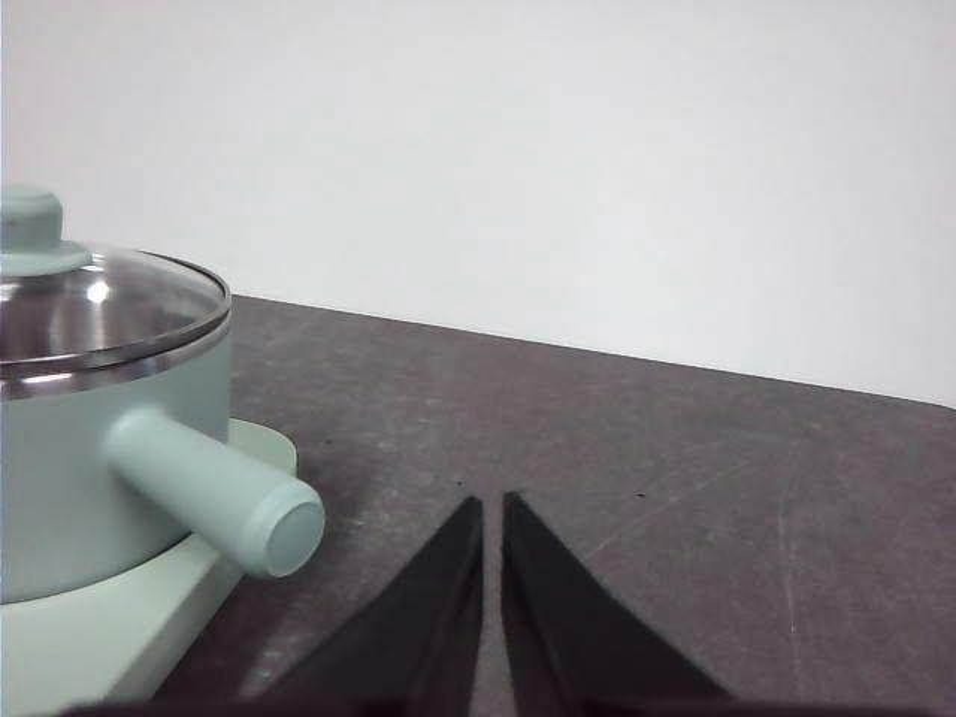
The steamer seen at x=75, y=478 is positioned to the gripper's left.
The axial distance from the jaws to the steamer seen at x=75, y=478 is 10.2 cm.
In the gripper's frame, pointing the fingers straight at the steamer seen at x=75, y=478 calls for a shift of 14.6 cm left and 5.4 cm down.
